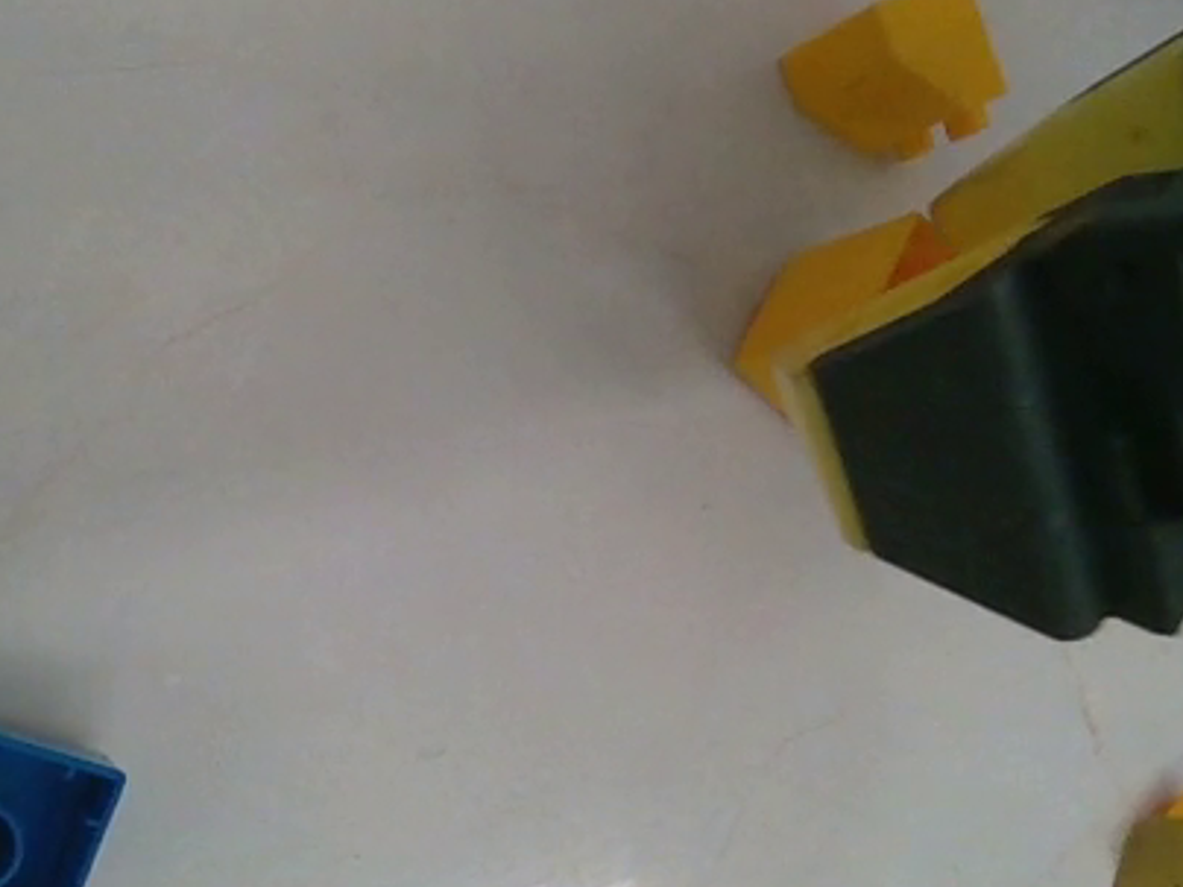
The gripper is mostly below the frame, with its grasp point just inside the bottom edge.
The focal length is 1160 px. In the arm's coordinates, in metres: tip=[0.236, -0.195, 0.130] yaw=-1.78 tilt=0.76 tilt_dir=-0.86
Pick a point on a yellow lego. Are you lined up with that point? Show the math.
Yellow lego: at (906, 68)
Spot straight below the gripper: (196, 744)
Offset right in the image ≈ 0.138 m
Offset up in the image ≈ 0.135 m
Image right, in the arm's axes = (cos(yaw), sin(yaw)) = (cos(-1.78), sin(-1.78)) = (-0.208, -0.978)
Image up, in the arm's axes = (-sin(yaw), cos(yaw)) = (0.978, -0.208)
Move = offset right × image right + offset up × image up = 0.138 × (-0.208, -0.978) + 0.135 × (0.978, -0.208) = (0.103, -0.163) m
Goal = tip + move = (0.236, -0.195) + (0.103, -0.163) = (0.339, -0.358) m
Length of the move = √(0.103² + (-0.163)²) = 0.193 m
Lined up (within 0.02 m)? 0.193 ≥ 0.02, so no
